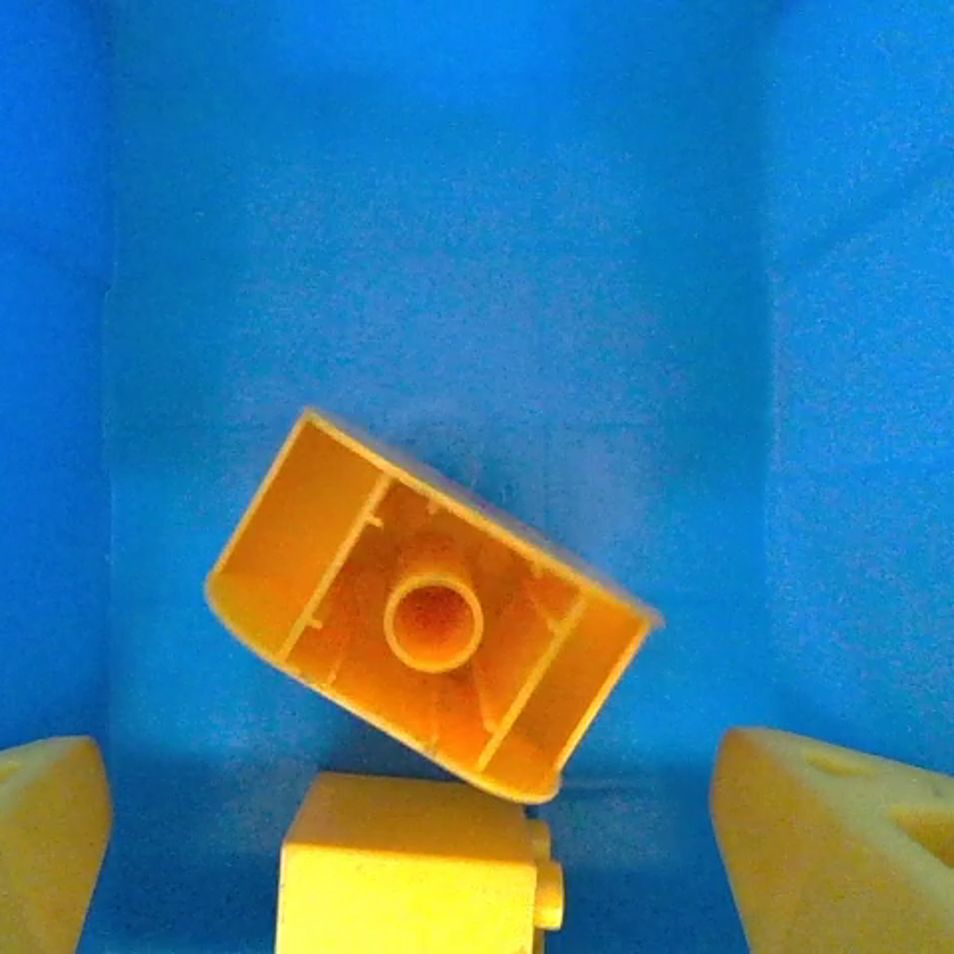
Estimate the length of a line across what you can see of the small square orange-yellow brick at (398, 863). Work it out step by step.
True span ≈ 4.3 cm
Endpoints: (281, 863), (555, 863)
Span in pixels = 555 − 281 = 274 px
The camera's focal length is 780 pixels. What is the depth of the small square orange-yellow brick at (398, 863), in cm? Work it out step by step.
Distance from the camera = focal length × true span ÷ span in pixels = 780 × 4.3 ÷ 274 = 12.2 cm
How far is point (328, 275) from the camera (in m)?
0.149
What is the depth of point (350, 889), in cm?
11.3
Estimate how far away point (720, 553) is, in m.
0.143
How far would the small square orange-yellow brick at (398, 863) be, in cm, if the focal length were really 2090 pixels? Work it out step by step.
Distance from the camera = focal length × true span ÷ span in pixels = 2090 × 4.3 ÷ 274 = 32.8 cm
